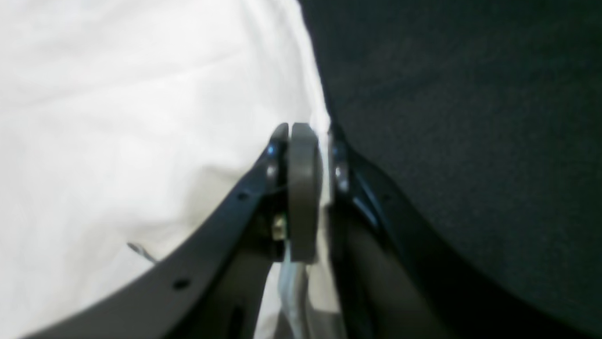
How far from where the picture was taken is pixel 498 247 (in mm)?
133

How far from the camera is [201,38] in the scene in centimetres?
16.8

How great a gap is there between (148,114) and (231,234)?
0.12 meters

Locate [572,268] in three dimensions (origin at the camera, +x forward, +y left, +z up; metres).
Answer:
(0.127, -0.114, -0.042)

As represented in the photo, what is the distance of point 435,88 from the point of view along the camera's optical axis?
0.15 metres

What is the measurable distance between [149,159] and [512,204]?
0.17m

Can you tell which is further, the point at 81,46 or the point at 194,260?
the point at 81,46

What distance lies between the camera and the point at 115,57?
0.572 ft

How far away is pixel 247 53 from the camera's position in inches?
6.10

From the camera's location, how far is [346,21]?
160 mm

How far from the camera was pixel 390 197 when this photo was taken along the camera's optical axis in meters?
0.08

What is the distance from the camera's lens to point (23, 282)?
152mm

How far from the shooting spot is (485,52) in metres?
0.15

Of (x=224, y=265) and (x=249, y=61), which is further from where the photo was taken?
(x=249, y=61)

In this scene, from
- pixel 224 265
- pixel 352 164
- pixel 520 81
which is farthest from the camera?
pixel 520 81

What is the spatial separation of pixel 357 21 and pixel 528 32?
82 millimetres

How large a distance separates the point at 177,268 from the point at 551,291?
0.15 m

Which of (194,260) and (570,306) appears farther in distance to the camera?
(570,306)

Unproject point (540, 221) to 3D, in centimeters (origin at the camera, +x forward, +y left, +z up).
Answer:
(13.2, -10.3, -2.3)

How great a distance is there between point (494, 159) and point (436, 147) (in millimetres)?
26

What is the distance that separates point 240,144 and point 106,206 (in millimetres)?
70

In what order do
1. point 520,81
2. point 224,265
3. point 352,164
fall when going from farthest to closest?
point 520,81 → point 352,164 → point 224,265

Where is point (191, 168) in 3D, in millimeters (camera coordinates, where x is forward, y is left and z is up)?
(147, 49, 0)
